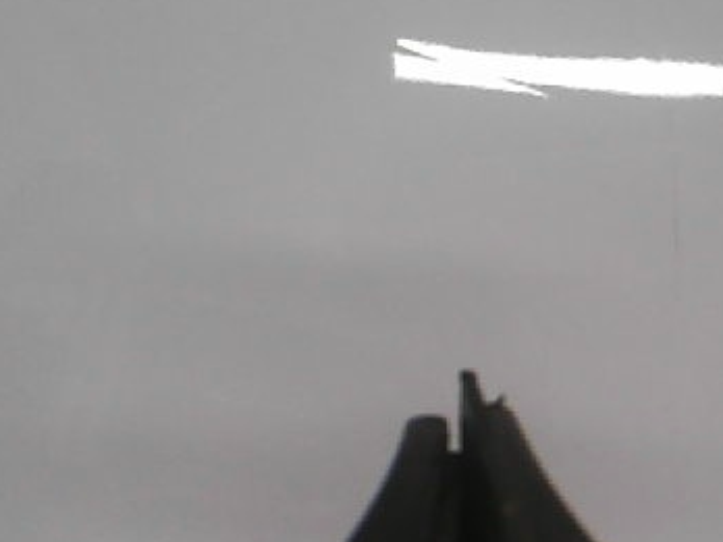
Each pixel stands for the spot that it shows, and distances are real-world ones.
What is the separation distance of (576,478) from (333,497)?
3.30 inches

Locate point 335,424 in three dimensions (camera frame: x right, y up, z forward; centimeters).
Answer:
(-0.9, -5.2, 35.6)

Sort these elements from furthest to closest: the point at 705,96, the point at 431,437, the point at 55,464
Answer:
the point at 55,464
the point at 705,96
the point at 431,437

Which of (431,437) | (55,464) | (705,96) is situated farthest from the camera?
(55,464)

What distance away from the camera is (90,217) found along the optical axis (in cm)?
35.8

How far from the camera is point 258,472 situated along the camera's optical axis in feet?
1.190

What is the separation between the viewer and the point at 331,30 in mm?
343

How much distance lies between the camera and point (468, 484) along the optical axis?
0.315ft

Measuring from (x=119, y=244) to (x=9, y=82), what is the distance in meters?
0.066

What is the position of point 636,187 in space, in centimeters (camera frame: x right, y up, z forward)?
(9.2, 2.8, 33.4)

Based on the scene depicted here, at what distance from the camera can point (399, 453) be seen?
102 millimetres

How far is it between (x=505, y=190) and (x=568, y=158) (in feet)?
0.076

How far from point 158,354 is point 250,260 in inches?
1.79

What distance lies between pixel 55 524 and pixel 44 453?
0.086 feet

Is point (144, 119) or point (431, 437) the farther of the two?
point (144, 119)

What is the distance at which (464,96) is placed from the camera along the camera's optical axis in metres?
0.339

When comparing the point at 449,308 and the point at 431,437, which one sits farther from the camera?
the point at 449,308

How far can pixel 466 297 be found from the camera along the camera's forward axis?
1.132ft

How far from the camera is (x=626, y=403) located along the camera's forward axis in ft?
1.123

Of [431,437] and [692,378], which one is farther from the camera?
[692,378]

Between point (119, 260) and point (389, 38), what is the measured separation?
11.9cm

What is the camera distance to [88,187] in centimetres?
35.7

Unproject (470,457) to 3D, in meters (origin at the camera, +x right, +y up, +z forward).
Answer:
(0.011, -0.018, 0.101)
